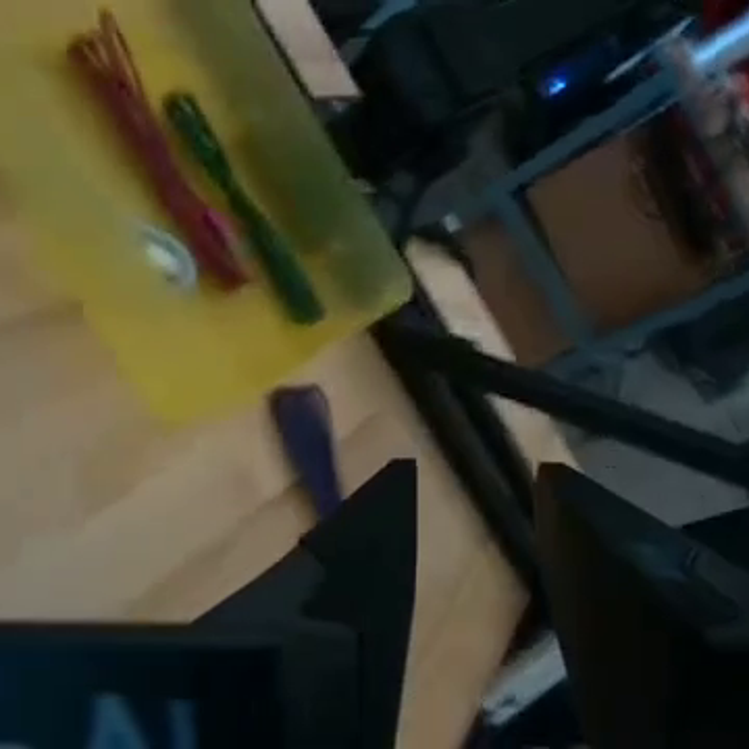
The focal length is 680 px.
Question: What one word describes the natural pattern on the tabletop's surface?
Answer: Woodgrain

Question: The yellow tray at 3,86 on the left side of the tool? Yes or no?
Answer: yes

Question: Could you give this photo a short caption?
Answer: A robot gripper hovers over a wooden table where bundles of cord lie on and beside a yellow tray.

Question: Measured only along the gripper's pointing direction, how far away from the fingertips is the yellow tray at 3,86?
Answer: 23.9 cm

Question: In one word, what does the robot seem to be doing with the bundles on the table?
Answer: Sorting

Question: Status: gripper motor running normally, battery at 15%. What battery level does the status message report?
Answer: The battery is at 15%.

